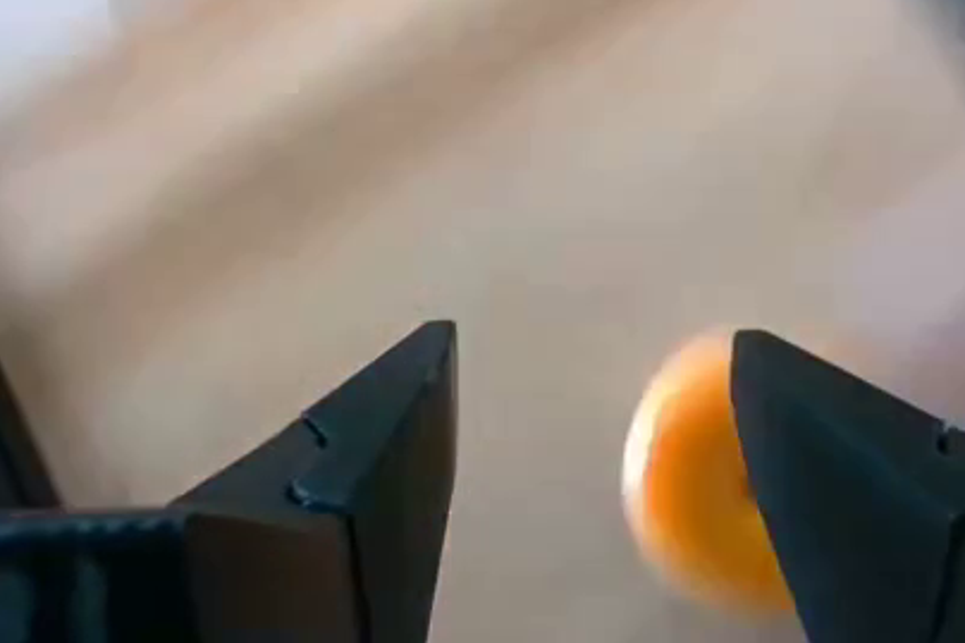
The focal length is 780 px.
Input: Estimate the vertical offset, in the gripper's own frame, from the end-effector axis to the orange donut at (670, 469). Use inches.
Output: 2.1 down
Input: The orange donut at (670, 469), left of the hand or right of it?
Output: right
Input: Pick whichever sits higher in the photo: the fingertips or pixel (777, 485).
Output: the fingertips
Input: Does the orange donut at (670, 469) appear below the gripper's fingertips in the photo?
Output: yes
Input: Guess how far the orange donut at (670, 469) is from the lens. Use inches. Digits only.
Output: 6.8
